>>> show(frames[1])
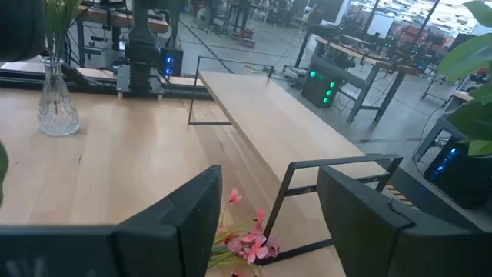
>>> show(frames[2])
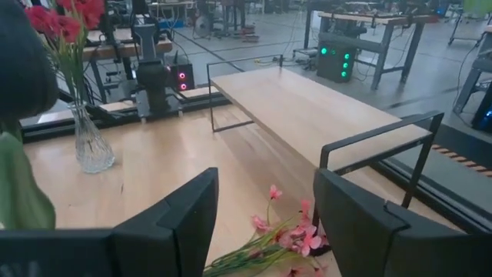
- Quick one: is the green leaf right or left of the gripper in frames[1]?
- right
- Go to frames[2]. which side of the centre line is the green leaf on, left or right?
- left
